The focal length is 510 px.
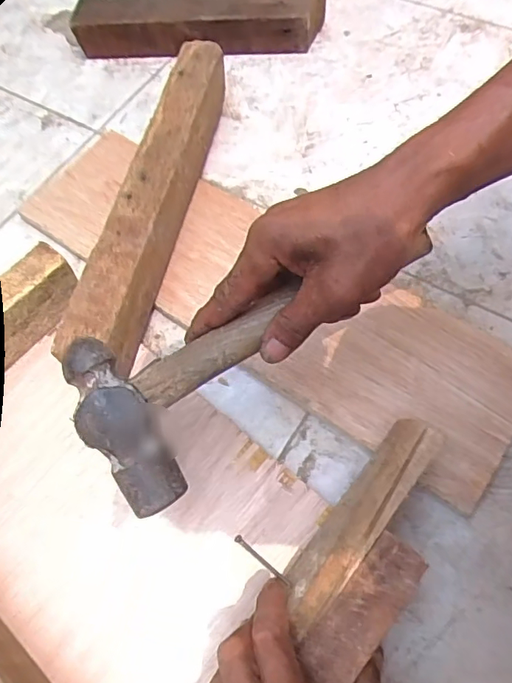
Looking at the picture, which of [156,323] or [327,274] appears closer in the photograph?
[327,274]

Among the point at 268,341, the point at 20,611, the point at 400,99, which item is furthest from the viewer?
the point at 400,99

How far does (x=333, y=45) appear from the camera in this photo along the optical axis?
636mm

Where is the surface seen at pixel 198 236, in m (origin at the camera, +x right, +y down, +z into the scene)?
(-0.057, -0.104, 0.508)

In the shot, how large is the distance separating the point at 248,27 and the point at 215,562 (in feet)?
1.852

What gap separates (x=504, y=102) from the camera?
0.889 ft

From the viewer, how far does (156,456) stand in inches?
12.56

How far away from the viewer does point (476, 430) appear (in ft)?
1.365

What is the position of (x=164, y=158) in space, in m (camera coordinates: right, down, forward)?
(-0.084, -0.168, 0.470)

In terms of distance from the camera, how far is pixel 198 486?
1.341 ft

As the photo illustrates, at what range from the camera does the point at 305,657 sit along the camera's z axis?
307mm

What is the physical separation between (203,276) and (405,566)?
0.974 feet

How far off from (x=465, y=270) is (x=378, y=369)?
14.8 centimetres

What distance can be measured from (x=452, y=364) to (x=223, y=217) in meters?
0.261

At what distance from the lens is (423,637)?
368mm

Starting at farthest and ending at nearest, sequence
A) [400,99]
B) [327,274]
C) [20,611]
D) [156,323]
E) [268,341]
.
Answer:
[400,99]
[156,323]
[20,611]
[268,341]
[327,274]

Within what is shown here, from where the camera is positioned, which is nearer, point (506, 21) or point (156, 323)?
point (156, 323)

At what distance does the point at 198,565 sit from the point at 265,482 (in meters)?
0.080

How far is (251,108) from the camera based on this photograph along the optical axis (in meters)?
0.599

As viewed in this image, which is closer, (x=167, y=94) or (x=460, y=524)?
(x=460, y=524)

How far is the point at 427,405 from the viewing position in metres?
0.432

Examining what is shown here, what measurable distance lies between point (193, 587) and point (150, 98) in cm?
52.2

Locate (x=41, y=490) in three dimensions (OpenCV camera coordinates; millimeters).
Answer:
(-172, 120, 410)
